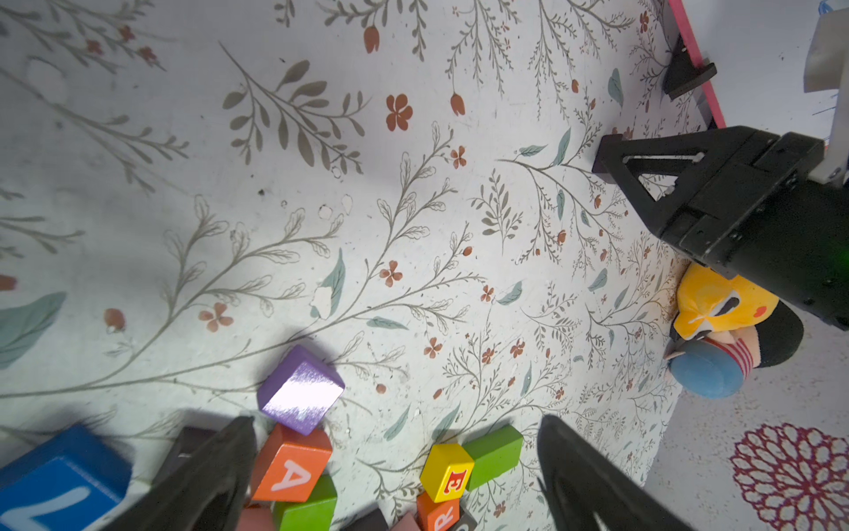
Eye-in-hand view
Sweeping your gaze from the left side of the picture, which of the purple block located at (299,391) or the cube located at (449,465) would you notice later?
The cube.
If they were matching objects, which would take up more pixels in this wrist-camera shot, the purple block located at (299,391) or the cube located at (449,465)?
The purple block.
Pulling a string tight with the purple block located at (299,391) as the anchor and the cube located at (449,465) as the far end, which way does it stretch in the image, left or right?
Right.
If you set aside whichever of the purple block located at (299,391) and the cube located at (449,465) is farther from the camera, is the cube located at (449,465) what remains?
No.
